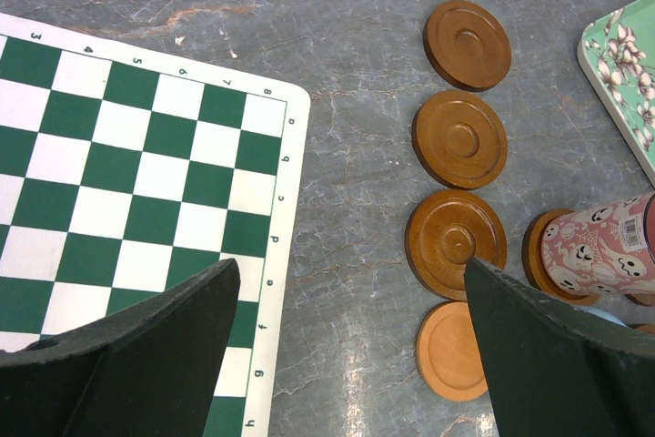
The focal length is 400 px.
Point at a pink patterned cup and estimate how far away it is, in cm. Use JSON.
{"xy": [635, 246], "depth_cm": 31.2}
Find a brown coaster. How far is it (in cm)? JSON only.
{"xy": [458, 132], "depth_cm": 41.8}
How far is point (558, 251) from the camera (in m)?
0.39
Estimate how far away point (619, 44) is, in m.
0.53
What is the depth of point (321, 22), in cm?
40.0
